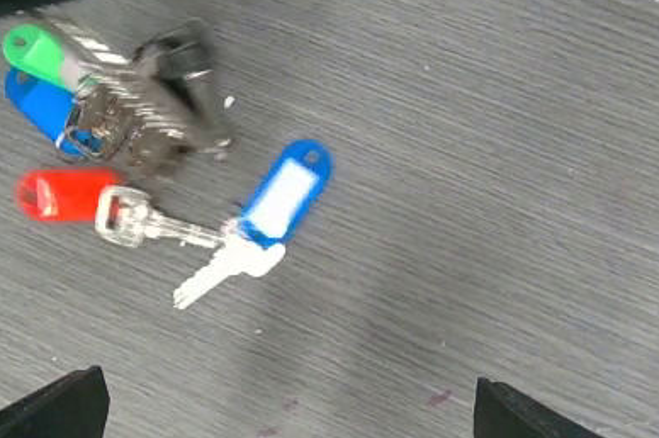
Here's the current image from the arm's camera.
Question: From the camera's viewpoint, should the blue tag at 301,172 be moved left or right to close the sideways gap to the silver key at 128,221?
Answer: Left.

Question: After rotating the image 360 degrees, does the blue tag at 301,172 appear to the left of the red tag at 51,196?
Answer: No.

Question: If this photo were mirrored horizontally, on which side of the silver key at 128,221 would the gripper appear, left or right?
Answer: Left.

Question: Suppose a robot must pull the red tag at 51,196, not push it, so it ends up further off-centre in the image. Which side of the red tag at 51,196 should the gripper hold, left or right?
Answer: Left.

